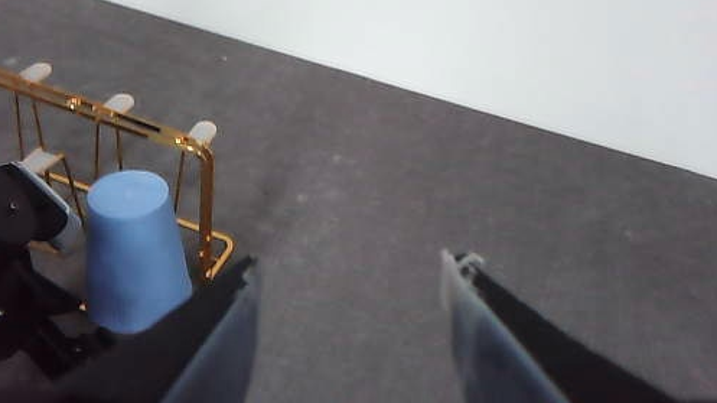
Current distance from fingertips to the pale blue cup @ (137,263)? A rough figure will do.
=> About 39 cm.
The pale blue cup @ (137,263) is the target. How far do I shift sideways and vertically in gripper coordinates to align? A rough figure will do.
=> Left by 17 cm, down by 18 cm.
